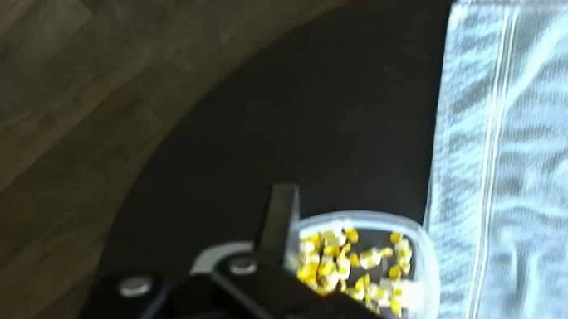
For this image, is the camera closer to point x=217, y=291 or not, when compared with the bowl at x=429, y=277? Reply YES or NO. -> YES
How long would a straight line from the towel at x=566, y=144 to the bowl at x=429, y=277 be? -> It's about 20.8 cm.
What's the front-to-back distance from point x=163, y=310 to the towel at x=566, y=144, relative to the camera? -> Roughly 47.8 cm farther from the camera.
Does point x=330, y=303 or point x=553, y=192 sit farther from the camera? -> The farther one is point x=553, y=192.
